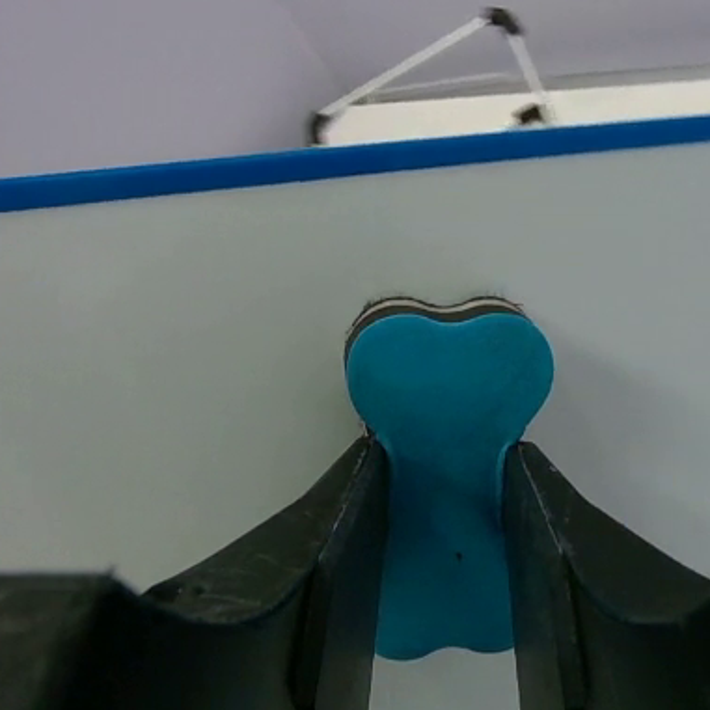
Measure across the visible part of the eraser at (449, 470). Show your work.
Actual size ~ 6.8 cm
Endpoints: (449, 306), (449, 647)
Size in the image = 647 - 306 = 341 px
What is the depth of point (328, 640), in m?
0.084
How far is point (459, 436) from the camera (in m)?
0.135
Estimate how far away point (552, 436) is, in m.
0.162
